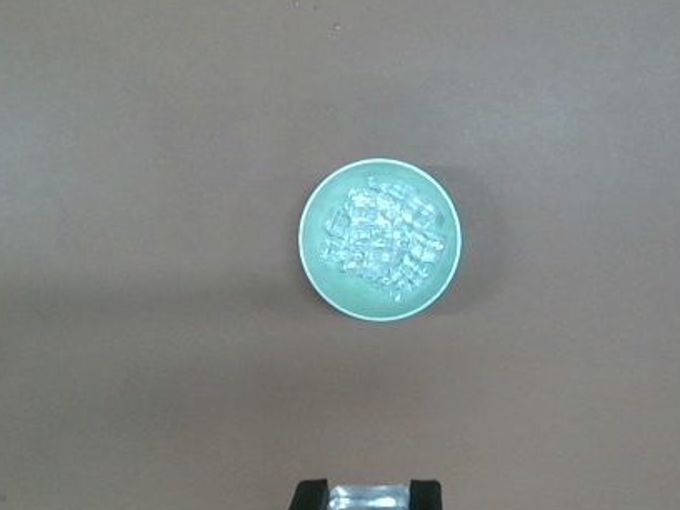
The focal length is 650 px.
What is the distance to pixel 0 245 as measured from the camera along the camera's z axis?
638 millimetres

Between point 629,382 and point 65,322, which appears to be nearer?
point 629,382

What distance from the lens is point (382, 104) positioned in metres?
0.573

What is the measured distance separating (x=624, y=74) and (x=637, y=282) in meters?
0.184

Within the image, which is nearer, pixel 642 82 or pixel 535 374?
pixel 642 82

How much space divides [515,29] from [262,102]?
230 millimetres

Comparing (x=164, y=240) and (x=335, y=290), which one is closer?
(x=335, y=290)

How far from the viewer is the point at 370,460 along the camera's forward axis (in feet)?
2.004

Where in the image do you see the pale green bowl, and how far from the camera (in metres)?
(315, 270), 0.560 metres

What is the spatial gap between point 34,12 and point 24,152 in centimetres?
12.3

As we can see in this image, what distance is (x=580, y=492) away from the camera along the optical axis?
1.922ft

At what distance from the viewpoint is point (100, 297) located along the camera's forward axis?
63.0 centimetres

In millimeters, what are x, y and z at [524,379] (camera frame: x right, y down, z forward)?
(171, 115, 581)

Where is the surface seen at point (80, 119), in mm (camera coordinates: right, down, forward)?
(-232, -122, 613)

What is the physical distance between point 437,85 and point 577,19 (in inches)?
5.20

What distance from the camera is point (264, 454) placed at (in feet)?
2.051

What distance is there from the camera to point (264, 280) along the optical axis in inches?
23.85

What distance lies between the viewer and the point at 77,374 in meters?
0.643
